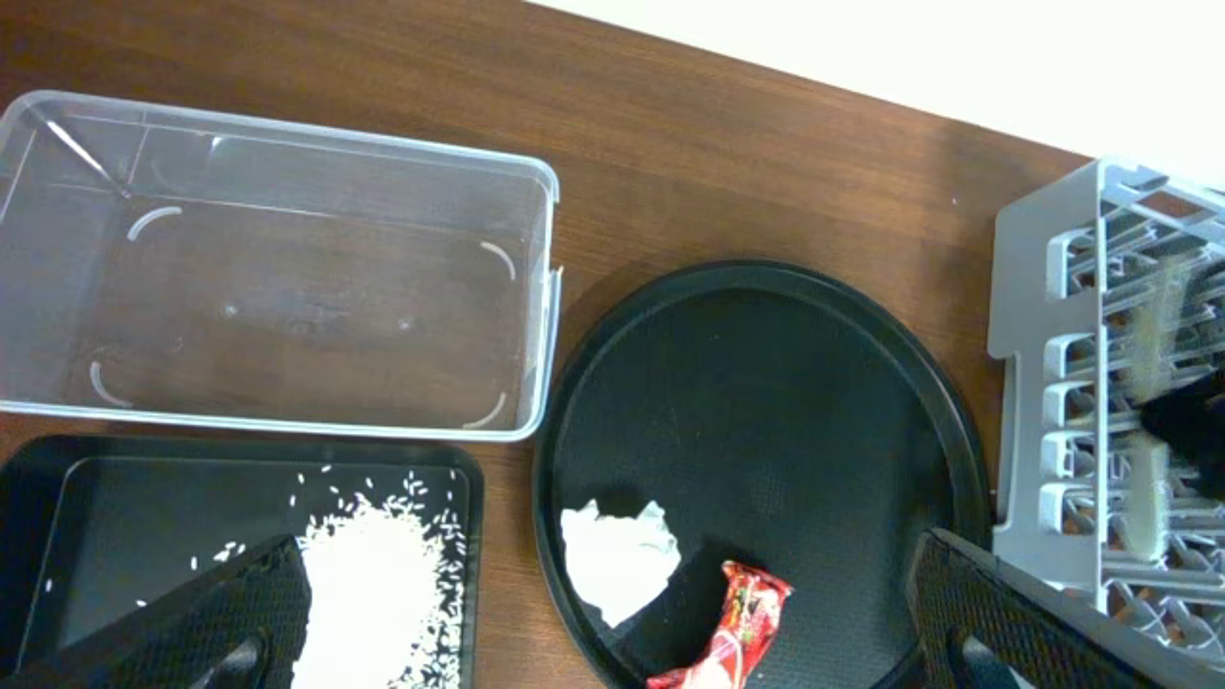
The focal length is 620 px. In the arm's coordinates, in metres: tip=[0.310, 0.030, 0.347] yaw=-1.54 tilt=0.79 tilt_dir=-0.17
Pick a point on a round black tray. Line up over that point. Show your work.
Round black tray: at (755, 408)
Going straight down, the gripper lands at: (514, 548)
Error right in the image ≈ 0.184 m
Error up in the image ≈ 0.107 m
Image right, in the arm's axes = (cos(yaw), sin(yaw)) = (cos(-1.54), sin(-1.54)) = (0.031, -1.000)
Image up, in the arm's axes = (-sin(yaw), cos(yaw)) = (1.000, 0.031)
Move = error right × image right + error up × image up = 0.184 × (0.031, -1.000) + 0.107 × (1.000, 0.031) = (0.113, -0.181) m
Target = tip + move = (0.310, 0.030) + (0.113, -0.181) = (0.423, -0.151) m
Distance to move = √(0.113² + (-0.181)²) = 0.213 m
Lined up before moving (within 0.02 m)? 0.213 ≥ 0.02, so no
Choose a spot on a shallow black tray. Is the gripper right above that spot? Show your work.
Shallow black tray: at (121, 506)
Going straight down, the gripper lands at: (514, 548)
Error right in the image ≈ -0.247 m
Error up in the image ≈ 0.023 m
Image right, in the arm's axes = (cos(yaw), sin(yaw)) = (cos(-1.54), sin(-1.54)) = (0.031, -1.000)
Image up, in the arm's axes = (-sin(yaw), cos(yaw)) = (1.000, 0.031)
Move = error right × image right + error up × image up = -0.247 × (0.031, -1.000) + 0.023 × (1.000, 0.031) = (0.015, 0.248) m
Target = tip + move = (0.310, 0.030) + (0.015, 0.248) = (0.325, 0.278) m
Distance to move = √(0.015² + 0.248²) = 0.248 m
Lined up (within 0.02 m)? 0.248 ≥ 0.02, so no
